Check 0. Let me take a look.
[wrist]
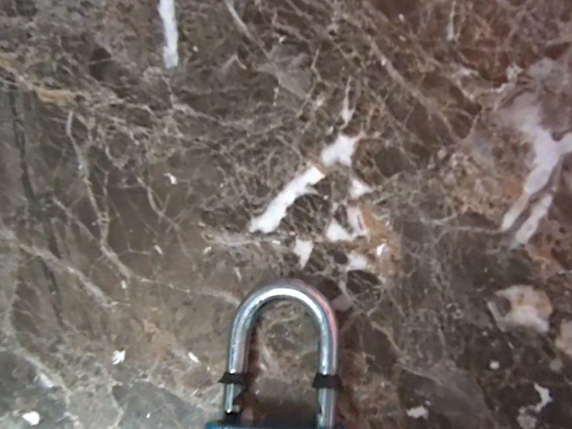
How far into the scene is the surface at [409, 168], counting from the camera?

138 millimeters

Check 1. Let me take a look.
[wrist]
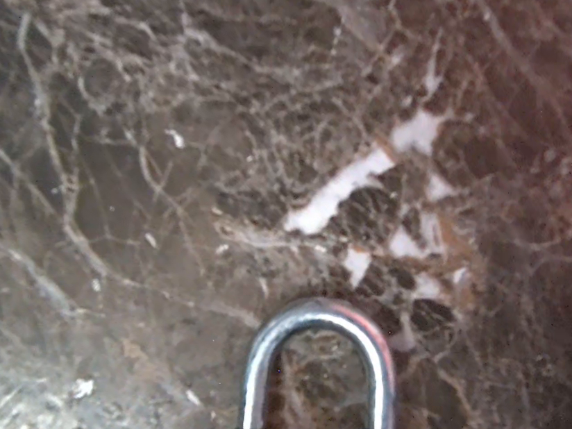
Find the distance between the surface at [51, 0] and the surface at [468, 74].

89 millimeters

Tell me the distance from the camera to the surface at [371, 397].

91 millimeters

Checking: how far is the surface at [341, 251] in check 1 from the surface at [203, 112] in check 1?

40 millimeters

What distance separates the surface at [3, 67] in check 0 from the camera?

162 millimeters

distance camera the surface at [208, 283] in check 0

137 millimeters

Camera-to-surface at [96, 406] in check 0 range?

133 millimeters

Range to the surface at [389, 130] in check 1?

104 millimeters

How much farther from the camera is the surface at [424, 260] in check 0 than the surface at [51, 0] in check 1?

24 millimeters

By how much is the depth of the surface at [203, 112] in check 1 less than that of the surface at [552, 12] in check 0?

40 millimeters

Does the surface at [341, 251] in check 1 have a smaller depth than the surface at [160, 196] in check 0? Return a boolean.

True

